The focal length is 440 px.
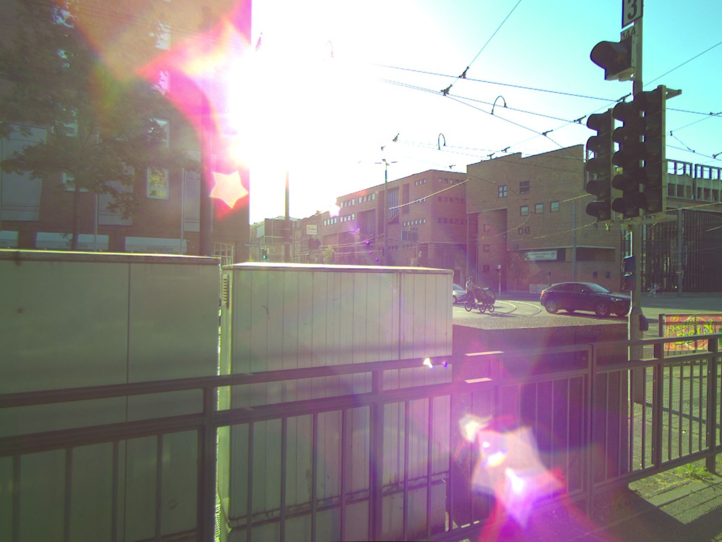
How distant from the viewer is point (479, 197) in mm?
74480

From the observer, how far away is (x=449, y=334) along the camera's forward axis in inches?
486

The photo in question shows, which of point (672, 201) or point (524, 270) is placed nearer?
point (524, 270)

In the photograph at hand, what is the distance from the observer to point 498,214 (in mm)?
72582

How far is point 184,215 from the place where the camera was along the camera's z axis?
22.6 m

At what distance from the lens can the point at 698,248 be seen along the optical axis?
64506mm

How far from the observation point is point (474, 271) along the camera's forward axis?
68.6 metres

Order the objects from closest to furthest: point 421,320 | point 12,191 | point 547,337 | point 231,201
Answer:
point 547,337 < point 421,320 < point 12,191 < point 231,201

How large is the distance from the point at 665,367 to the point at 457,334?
539 cm

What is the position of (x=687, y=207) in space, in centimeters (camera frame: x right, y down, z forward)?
(5360, -996, 6990)

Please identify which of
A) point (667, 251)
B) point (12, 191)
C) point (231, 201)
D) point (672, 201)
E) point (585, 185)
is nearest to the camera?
point (585, 185)

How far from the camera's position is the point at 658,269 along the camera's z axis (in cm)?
6281

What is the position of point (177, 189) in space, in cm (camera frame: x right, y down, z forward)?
(-1072, -461, 2679)

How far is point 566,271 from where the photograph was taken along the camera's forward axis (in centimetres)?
6163

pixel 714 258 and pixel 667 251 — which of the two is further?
pixel 714 258

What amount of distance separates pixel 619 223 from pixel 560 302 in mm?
17466

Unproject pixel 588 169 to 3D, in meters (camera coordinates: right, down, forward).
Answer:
(2.94, -1.26, 5.58)

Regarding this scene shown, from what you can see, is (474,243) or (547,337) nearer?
(547,337)

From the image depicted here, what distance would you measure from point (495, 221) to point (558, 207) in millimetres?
11784

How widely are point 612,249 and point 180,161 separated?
6460 cm

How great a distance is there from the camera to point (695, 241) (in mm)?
64251

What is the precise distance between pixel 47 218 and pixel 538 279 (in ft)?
195

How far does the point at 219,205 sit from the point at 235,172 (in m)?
2.26
